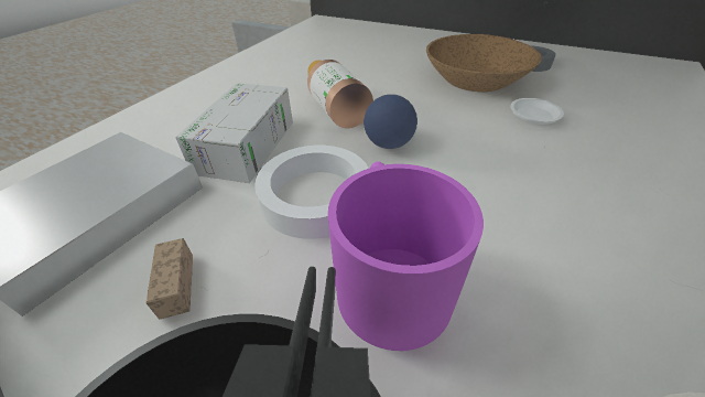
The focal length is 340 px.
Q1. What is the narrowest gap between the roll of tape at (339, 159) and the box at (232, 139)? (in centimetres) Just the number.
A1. 2

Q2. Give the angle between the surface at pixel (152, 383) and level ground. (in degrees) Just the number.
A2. 77

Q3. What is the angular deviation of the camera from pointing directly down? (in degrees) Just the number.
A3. 47

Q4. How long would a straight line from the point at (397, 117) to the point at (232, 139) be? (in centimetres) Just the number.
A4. 16

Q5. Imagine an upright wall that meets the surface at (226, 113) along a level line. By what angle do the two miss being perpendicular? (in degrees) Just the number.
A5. 0

